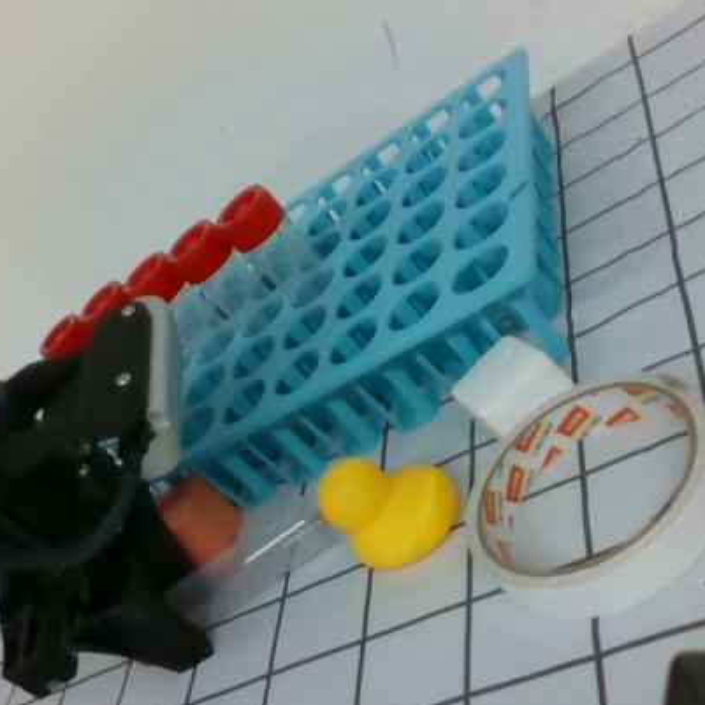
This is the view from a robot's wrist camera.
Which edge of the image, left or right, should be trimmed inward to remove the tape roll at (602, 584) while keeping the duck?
right

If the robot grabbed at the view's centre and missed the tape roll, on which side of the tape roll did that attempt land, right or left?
left

